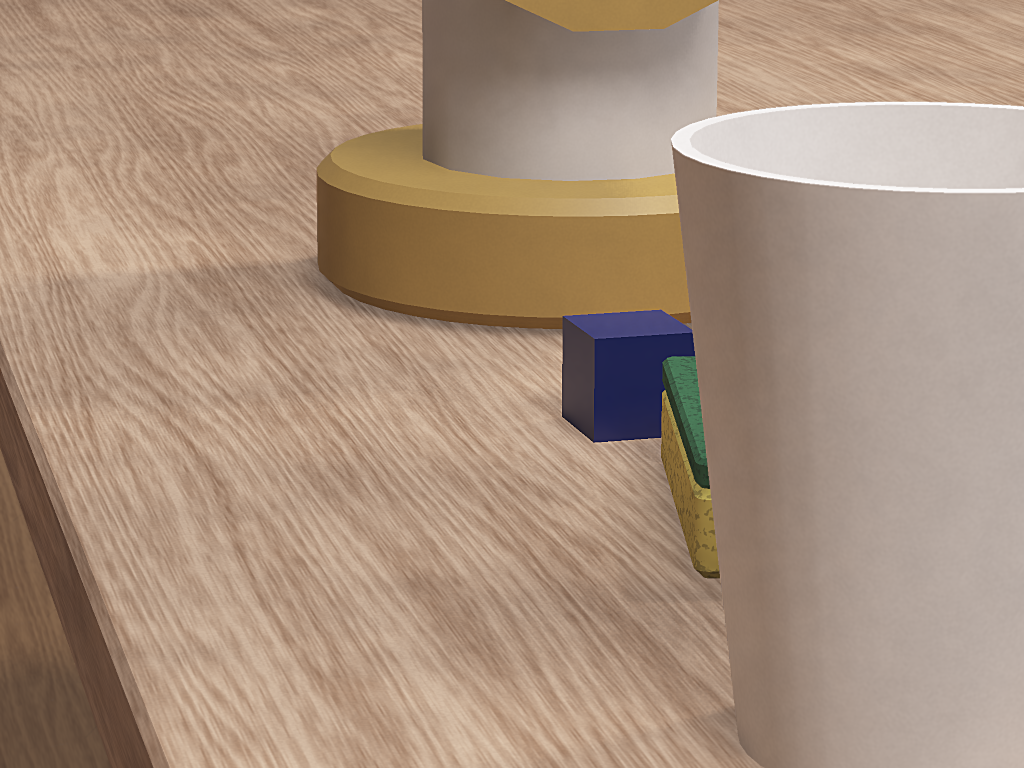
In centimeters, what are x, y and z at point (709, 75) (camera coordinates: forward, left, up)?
(85.1, -5.4, 8.5)

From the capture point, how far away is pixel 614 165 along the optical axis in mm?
832

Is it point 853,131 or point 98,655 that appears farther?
point 98,655

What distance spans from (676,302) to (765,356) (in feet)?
1.088

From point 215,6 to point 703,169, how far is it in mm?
1023

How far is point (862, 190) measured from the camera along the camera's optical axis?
46.3 cm

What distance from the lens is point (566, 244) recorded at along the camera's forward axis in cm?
80.5

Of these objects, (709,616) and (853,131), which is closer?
(853,131)

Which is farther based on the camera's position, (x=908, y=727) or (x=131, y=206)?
(x=131, y=206)

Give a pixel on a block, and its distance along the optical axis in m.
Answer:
(618, 371), 0.710 m

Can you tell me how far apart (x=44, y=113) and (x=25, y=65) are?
0.128 meters

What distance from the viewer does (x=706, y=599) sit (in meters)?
0.601

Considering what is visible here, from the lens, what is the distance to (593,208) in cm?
80.5

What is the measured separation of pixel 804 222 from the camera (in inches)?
18.50

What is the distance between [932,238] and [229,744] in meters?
0.151

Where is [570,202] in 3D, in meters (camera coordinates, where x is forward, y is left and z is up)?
(0.806, -0.015, 0.047)

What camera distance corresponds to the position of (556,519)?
65.3cm

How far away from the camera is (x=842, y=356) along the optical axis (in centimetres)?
47.4
